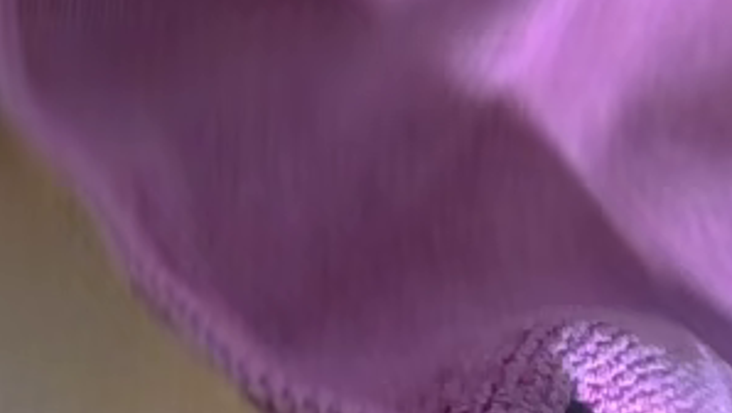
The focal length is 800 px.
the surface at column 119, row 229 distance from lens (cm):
15.0
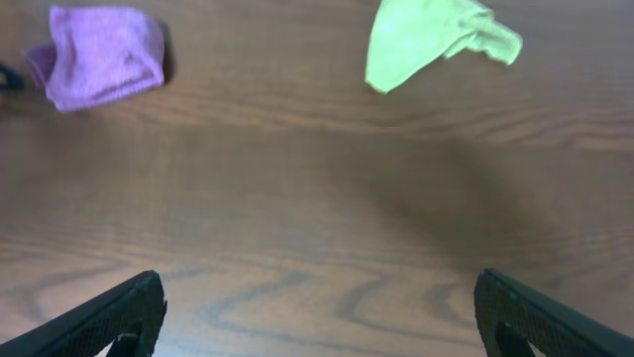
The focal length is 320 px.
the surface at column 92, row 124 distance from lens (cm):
41.2
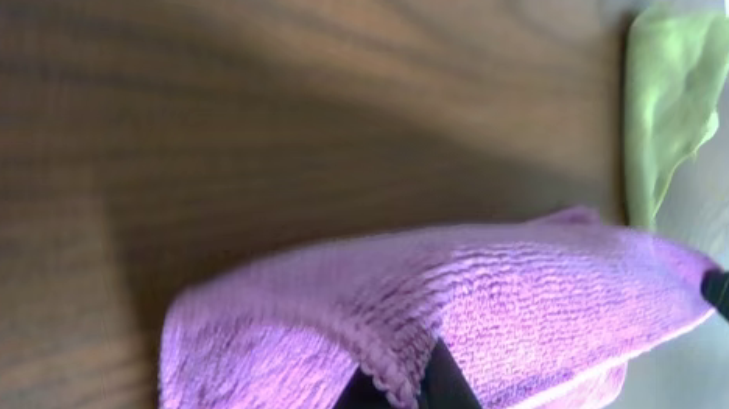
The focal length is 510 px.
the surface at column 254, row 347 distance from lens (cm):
12.2
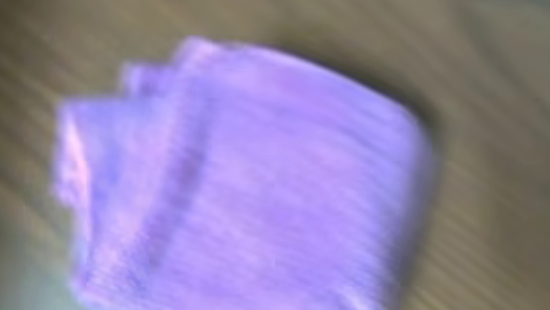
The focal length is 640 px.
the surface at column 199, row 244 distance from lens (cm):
29.0
